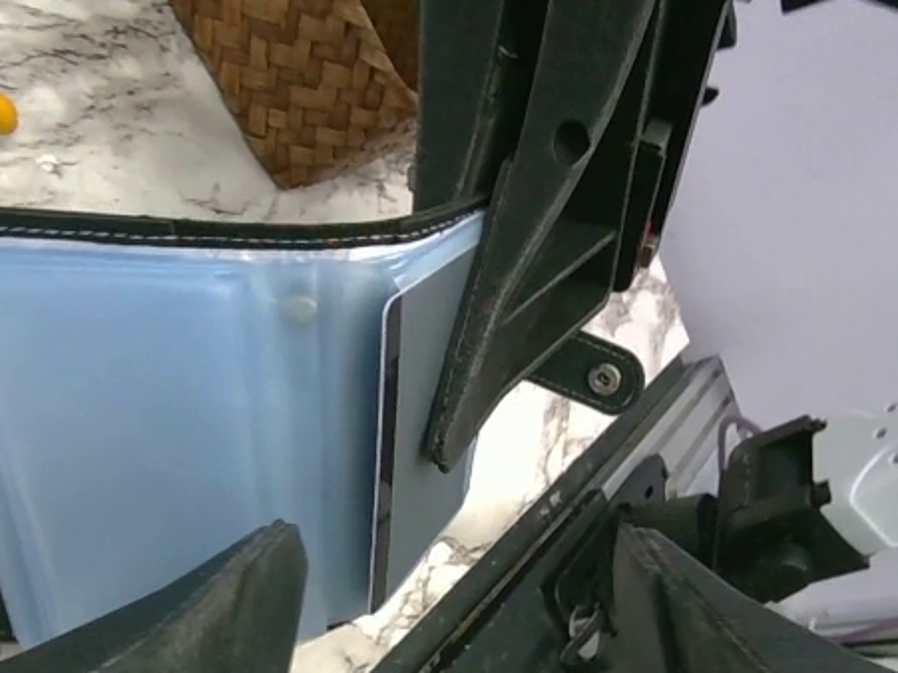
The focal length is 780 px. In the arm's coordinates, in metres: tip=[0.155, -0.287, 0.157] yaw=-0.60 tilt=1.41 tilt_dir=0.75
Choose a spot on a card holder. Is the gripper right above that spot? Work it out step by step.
Card holder: at (124, 397)
Going straight down, the gripper lands at: (78, 633)
Offset right in the picture ≈ -0.047 m, ignoring height (the point only appears right of the landing spot because of the viewpoint)
Offset up in the picture ≈ 0.027 m
Picture right, in the arm's axes = (cos(yaw), sin(yaw)) = (cos(-0.60), sin(-0.60)) = (0.825, -0.565)
Picture up, in the arm's axes = (-sin(yaw), cos(yaw)) = (0.565, 0.825)
Move = offset right × picture right + offset up × picture up = -0.047 × (0.825, -0.565) + 0.027 × (0.565, 0.825) = (-0.024, 0.049) m
New position = tip + move = (0.155, -0.287) + (-0.024, 0.049) = (0.131, -0.238) m
Length of the move = √((-0.024)² + 0.049²) = 0.055 m
Lined up (within 0.02 m)? 0.055 ≥ 0.02, so no
